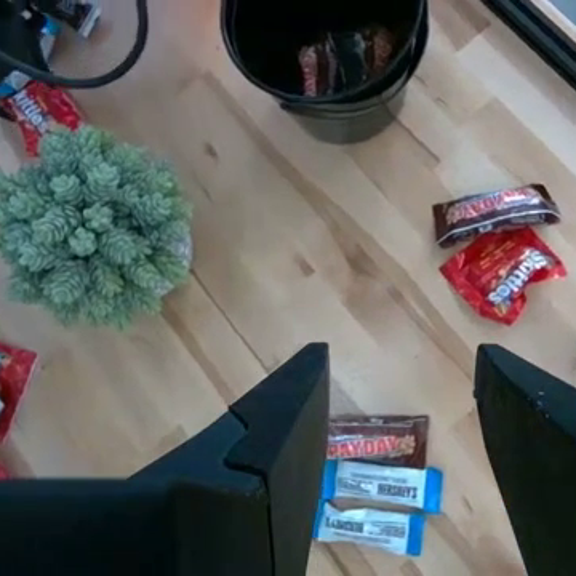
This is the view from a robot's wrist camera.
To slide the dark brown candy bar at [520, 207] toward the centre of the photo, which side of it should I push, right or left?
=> right
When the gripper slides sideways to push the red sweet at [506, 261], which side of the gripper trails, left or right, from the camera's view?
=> left
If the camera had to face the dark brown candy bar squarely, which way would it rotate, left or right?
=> right
